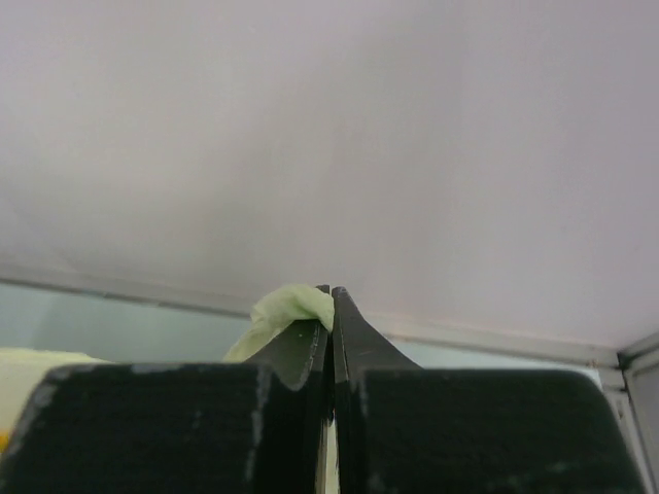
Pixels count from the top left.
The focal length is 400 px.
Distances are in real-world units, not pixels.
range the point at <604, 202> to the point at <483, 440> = 35.9 cm.
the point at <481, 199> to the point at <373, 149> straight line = 10.2 cm.
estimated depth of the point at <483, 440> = 3.1 cm.
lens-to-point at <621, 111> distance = 25.7 cm.
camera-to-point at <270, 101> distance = 28.2 cm.
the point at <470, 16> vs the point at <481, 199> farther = The point at <481, 199>.
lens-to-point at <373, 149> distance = 30.5 cm.
